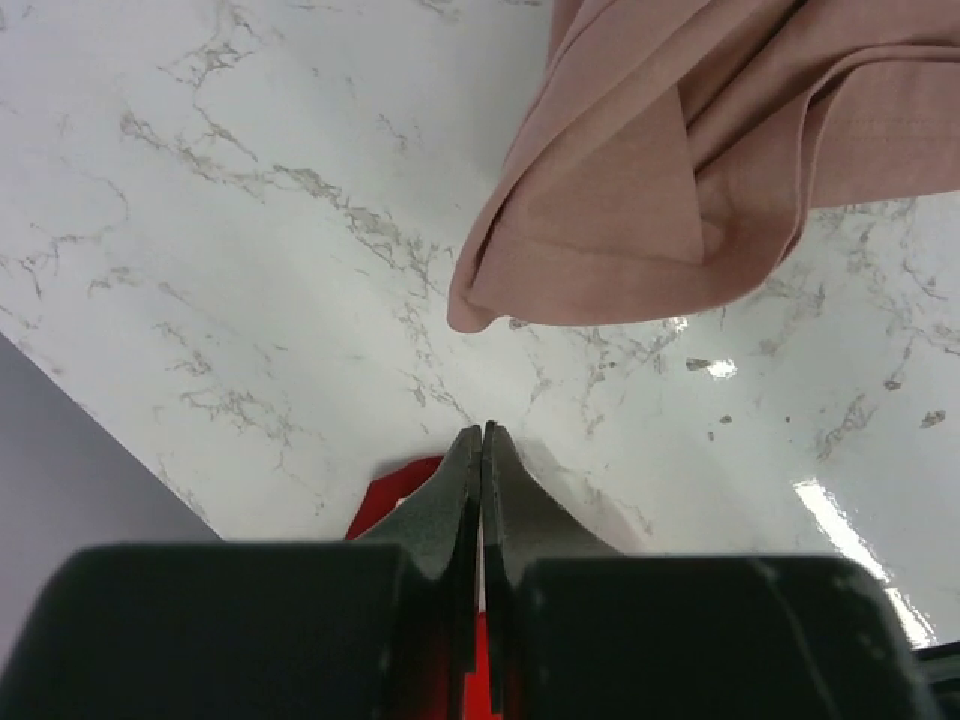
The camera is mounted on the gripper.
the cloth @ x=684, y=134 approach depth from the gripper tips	12 cm
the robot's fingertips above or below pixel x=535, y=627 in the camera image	above
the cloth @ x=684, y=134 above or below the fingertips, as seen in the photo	above
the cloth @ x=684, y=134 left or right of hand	right
